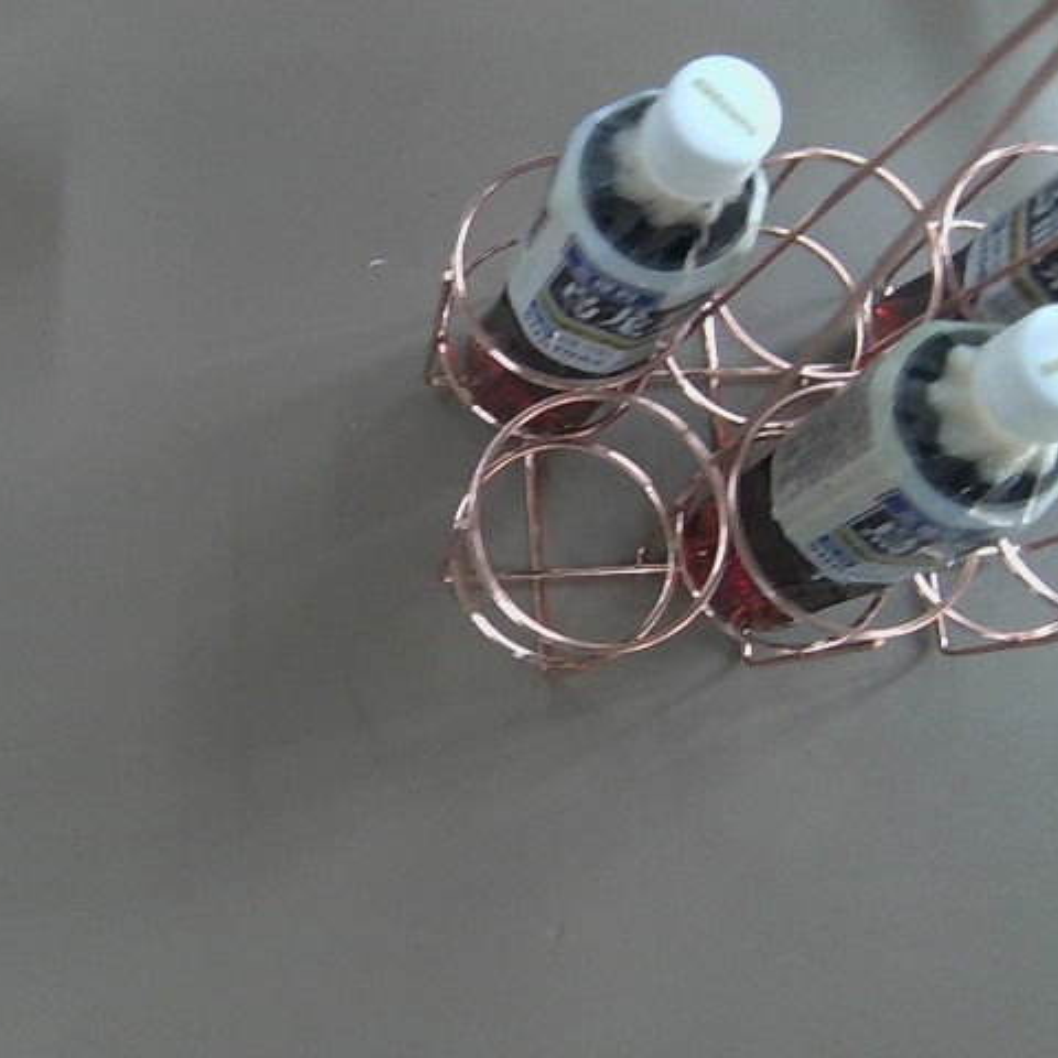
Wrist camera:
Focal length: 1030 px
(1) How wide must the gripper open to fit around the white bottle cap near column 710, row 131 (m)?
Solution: About 0.030 meters across.
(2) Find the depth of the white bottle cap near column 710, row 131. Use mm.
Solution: Looks like 255 millimeters.
